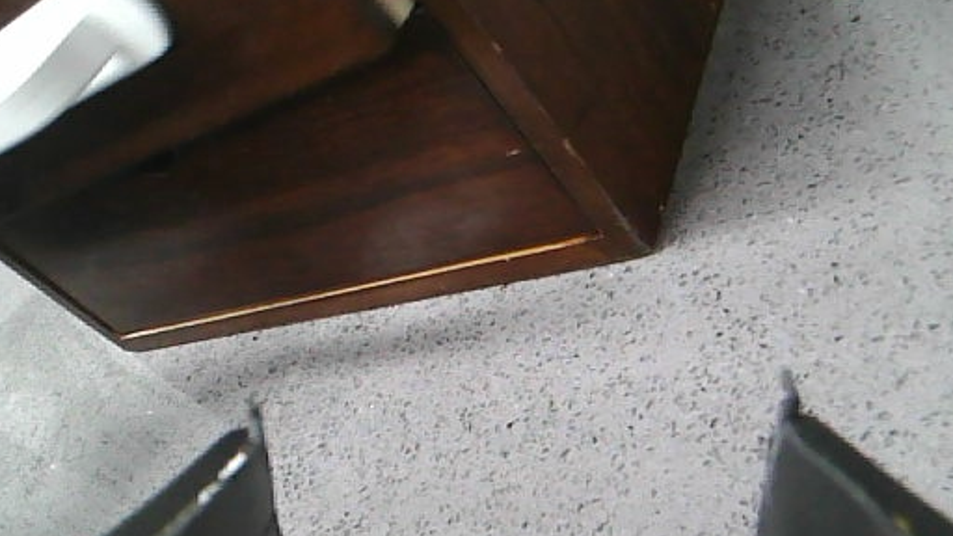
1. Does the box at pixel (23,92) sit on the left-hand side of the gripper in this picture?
yes
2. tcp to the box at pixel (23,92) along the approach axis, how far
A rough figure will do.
About 0.15m, forward only.
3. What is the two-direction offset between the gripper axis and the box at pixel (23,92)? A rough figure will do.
It's 0.13m to the left and 0.02m up in the gripper's frame.
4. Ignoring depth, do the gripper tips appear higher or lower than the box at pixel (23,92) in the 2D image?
The gripper tips are lower in the 2D image.
